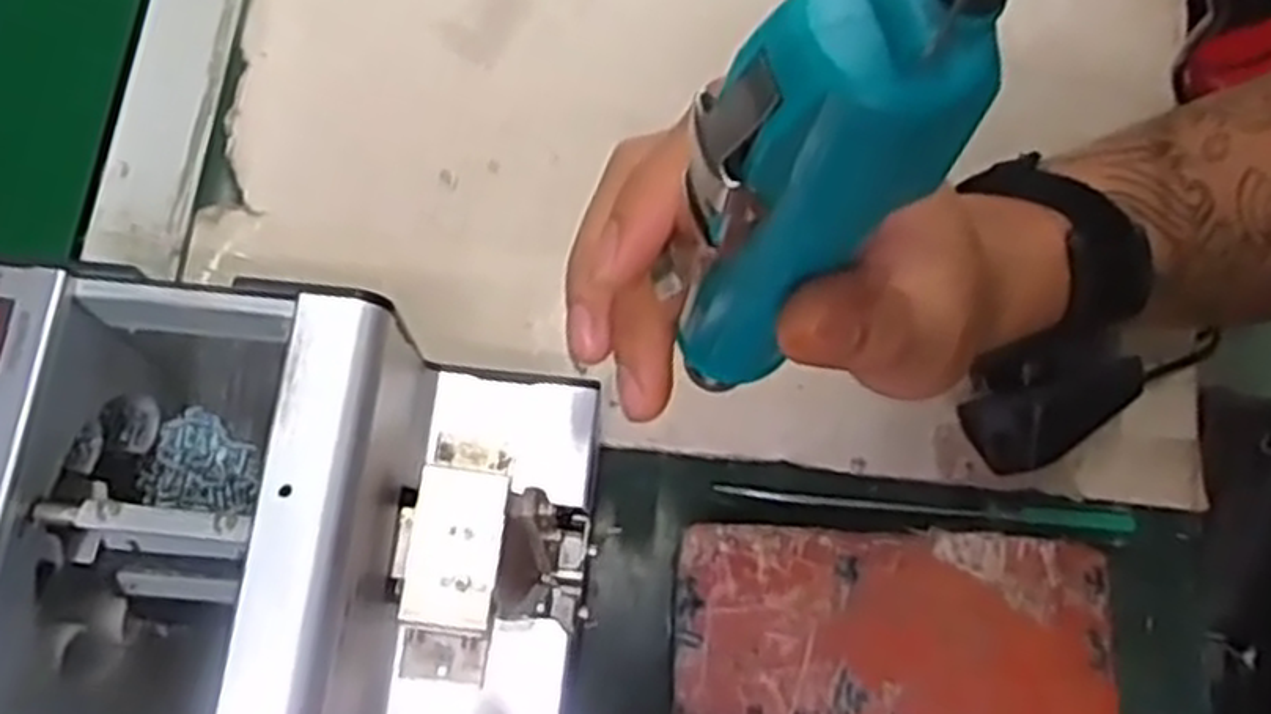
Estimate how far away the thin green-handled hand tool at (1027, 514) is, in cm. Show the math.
Edge pixels: (714, 490), (1134, 522)
True size across the view: about 15.6 cm
Size in pixels = sqrt((1134 - 714)^2 + (522 - 490)^2) = 421 px
Focal length: about 1100 px
Distance = focal length * true size / size in pixels = 1100 * 15.6 / 421 = 40.8 cm
